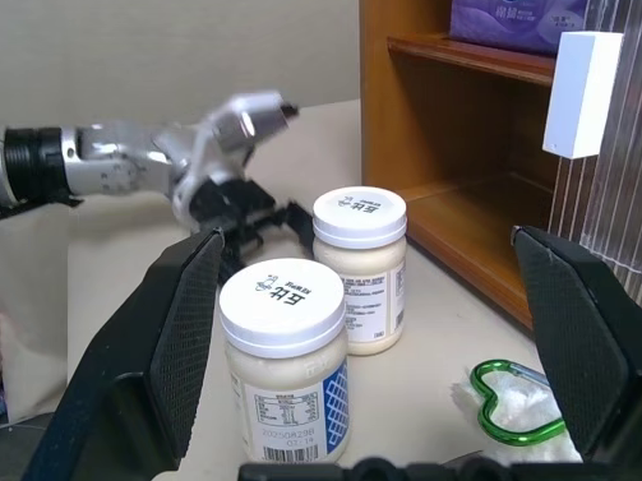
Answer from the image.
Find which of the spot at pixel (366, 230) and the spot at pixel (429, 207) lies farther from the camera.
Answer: the spot at pixel (429, 207)
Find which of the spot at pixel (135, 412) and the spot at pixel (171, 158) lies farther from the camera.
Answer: the spot at pixel (171, 158)
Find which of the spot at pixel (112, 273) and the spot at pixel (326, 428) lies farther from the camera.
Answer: the spot at pixel (112, 273)
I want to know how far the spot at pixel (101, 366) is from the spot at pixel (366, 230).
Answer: ~8.0 inches
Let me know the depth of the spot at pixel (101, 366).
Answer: ~2.7 inches
